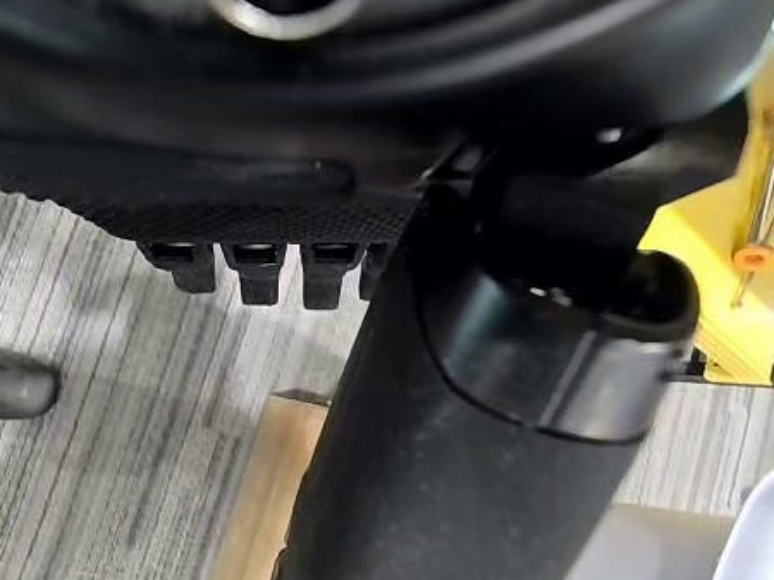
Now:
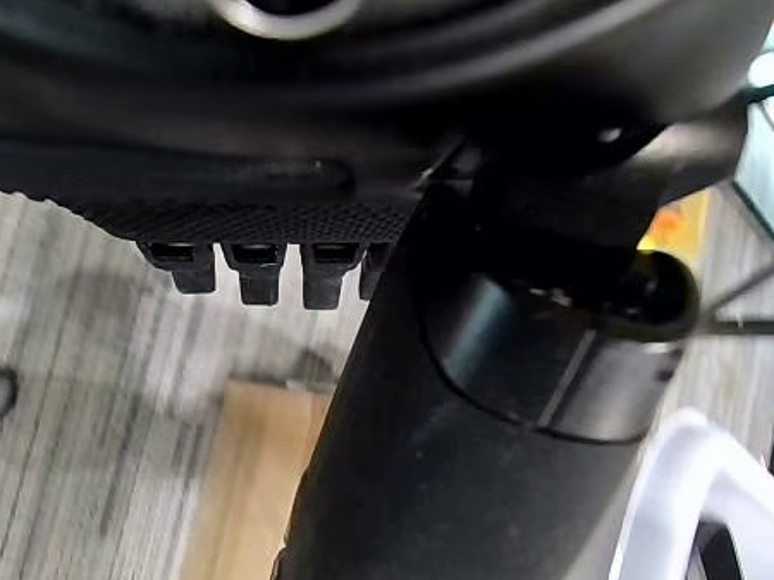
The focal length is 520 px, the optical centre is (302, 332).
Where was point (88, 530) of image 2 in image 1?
[117, 537]
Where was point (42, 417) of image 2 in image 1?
[80, 417]
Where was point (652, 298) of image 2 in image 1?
on the gripper
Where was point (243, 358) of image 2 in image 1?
[286, 373]
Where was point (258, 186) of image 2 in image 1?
on the gripper
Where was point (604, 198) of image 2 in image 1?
on the gripper
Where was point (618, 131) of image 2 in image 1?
on the gripper
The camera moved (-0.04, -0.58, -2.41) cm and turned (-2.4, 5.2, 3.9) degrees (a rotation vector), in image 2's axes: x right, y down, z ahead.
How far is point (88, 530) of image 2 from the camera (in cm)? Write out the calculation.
Same point in image 1: (117, 537)
Lens distortion: small
Corrected for the turn = (117, 537) rotated by (2.4, -5.2, -3.9) degrees = (80, 533)
Parallax in x = 80 − 88 = -8 px, too small to triangulate
Estimated depth ≈ 57.2 cm
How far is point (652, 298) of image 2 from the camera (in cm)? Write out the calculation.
Same point in image 1: it moves with the camera, so can't triangulate
Estimated depth ≈ 6.3 cm
